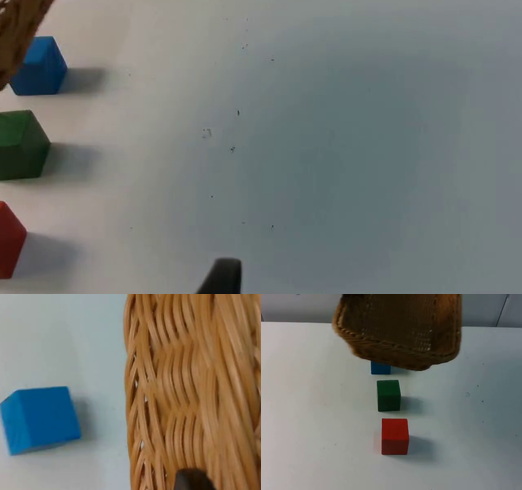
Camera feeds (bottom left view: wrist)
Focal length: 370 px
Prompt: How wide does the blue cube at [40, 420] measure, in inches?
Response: 3 inches

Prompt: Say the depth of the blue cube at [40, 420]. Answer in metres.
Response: 0.32 metres

